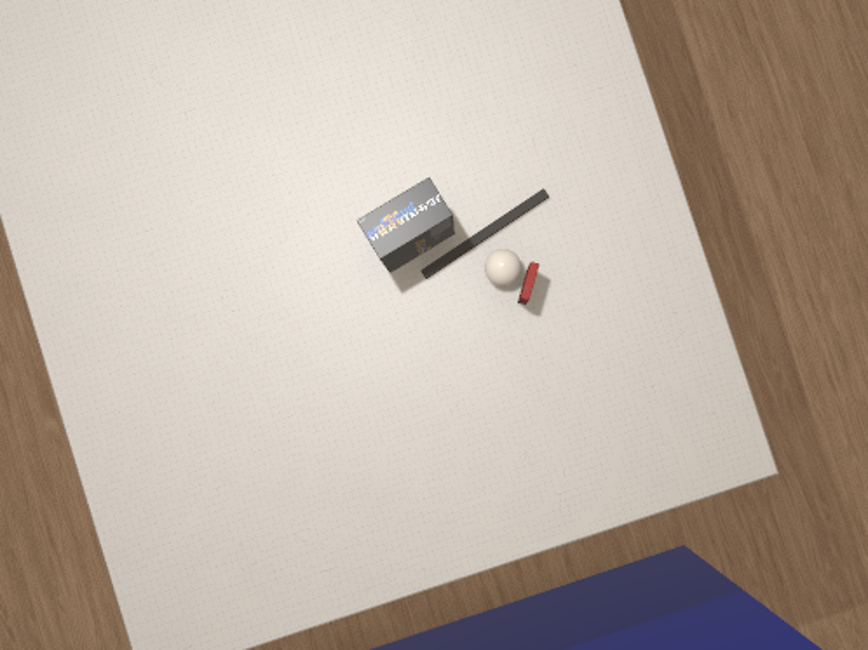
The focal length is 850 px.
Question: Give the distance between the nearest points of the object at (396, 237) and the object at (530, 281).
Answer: 8.8 cm

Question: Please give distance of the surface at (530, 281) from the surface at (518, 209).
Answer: 9.6 cm

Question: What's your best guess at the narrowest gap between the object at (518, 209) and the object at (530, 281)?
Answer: 5.2 cm

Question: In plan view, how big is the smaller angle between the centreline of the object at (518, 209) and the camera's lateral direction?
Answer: 34 deg

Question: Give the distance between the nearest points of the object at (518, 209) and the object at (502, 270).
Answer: 2.0 cm

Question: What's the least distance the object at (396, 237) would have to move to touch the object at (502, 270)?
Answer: 4.5 cm

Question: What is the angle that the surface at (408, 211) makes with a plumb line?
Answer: 90 deg

